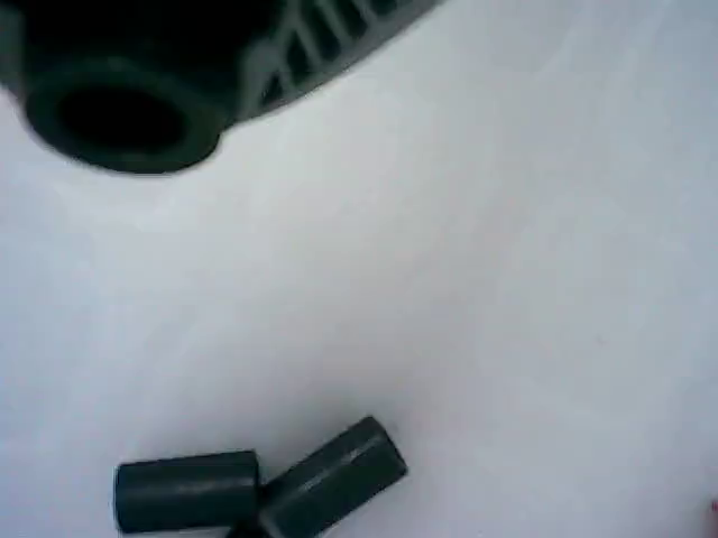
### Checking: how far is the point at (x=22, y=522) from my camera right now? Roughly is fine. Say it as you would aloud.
Twenty-four centimetres.

